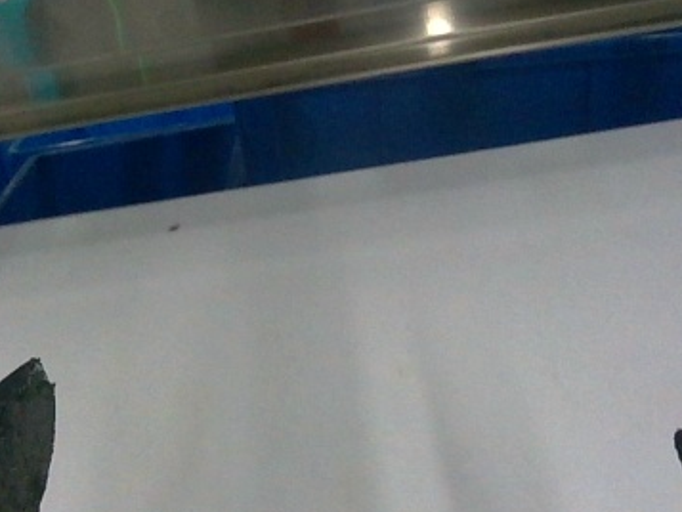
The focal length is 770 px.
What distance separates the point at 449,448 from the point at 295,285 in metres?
0.121

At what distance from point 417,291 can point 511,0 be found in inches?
5.70

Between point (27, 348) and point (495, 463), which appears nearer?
point (495, 463)

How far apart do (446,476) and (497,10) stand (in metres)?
0.214

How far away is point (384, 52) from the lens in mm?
370

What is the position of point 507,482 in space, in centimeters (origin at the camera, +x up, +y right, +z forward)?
(-8.4, 6.1, 29.1)

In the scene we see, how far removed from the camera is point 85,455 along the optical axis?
0.324 m

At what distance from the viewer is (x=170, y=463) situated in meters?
0.315

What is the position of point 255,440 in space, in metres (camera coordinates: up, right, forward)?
(-0.076, -0.036, 0.318)

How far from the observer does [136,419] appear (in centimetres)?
33.6

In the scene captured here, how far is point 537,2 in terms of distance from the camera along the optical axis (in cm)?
36.2

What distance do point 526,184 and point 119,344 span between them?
23.2 cm

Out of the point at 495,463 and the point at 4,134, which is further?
the point at 4,134

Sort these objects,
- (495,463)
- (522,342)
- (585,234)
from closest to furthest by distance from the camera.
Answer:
(495,463)
(522,342)
(585,234)

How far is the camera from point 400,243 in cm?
40.0

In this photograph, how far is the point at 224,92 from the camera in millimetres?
374

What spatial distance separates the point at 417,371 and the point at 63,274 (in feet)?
0.689

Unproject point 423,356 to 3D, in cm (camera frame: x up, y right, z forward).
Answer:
(-4.4, 3.6, 34.1)

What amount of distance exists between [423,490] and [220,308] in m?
0.140

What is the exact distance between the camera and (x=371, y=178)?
446mm

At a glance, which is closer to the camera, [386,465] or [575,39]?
[386,465]

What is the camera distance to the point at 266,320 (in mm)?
370

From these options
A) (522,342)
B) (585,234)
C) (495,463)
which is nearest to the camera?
(495,463)
